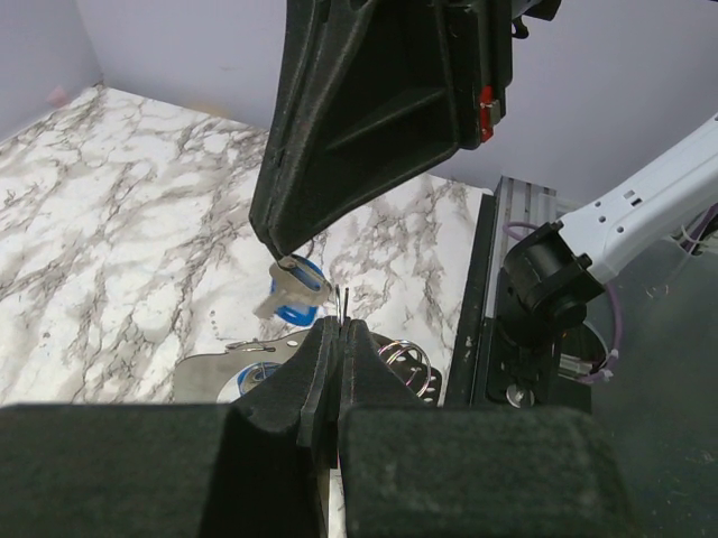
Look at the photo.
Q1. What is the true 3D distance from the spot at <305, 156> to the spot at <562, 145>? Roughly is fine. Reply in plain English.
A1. As the crow flies, the spot at <305, 156> to the spot at <562, 145> is 64 centimeters.

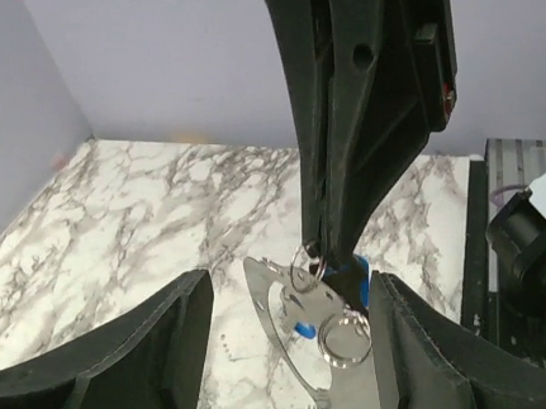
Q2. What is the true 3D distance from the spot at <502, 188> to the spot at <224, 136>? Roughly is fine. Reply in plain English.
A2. As the crow flies, the spot at <502, 188> to the spot at <224, 136> is 49 centimeters.

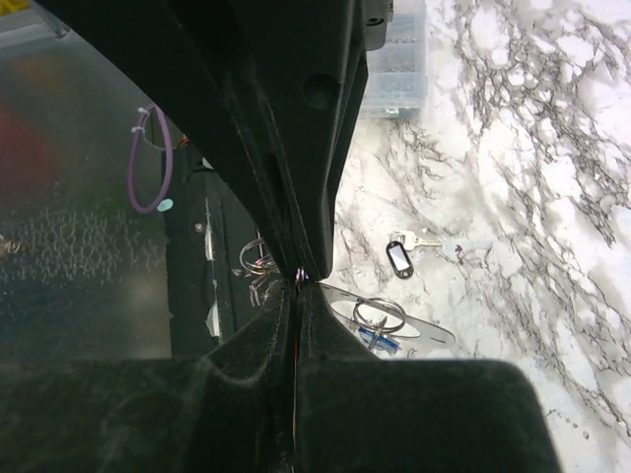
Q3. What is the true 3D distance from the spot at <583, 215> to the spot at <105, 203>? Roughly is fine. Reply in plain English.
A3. As the crow flies, the spot at <583, 215> to the spot at <105, 203> is 63 centimeters.

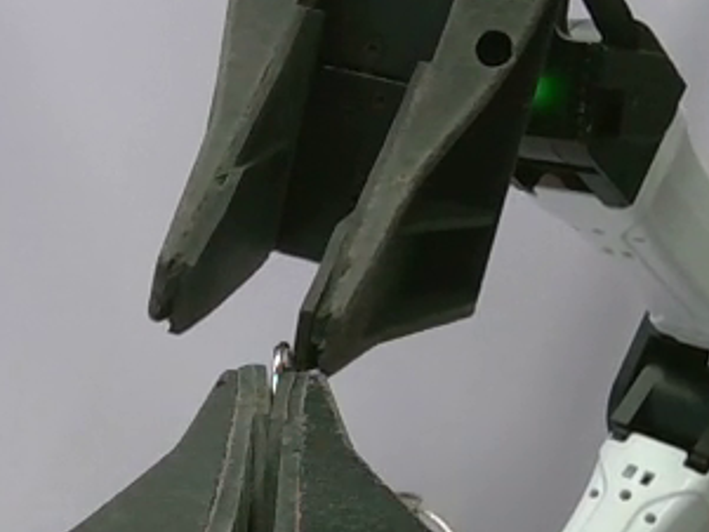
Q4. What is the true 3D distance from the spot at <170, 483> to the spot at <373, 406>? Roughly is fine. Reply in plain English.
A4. As the crow flies, the spot at <170, 483> to the spot at <373, 406> is 64 centimeters.

